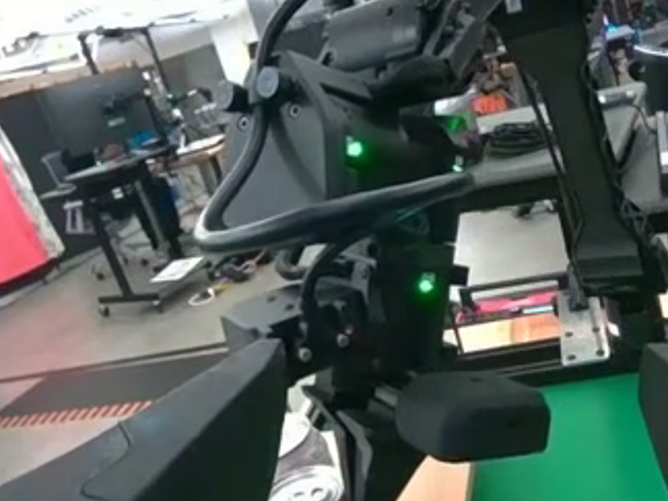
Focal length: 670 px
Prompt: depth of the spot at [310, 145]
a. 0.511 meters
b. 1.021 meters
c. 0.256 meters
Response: c

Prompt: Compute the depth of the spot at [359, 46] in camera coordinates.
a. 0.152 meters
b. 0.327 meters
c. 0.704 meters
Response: b

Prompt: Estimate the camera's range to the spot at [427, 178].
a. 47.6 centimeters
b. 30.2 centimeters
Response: b

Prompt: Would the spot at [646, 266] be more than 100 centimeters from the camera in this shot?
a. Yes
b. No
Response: b

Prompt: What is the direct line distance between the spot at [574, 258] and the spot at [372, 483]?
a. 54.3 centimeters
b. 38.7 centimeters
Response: b

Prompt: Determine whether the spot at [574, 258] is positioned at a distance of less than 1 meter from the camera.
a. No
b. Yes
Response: b

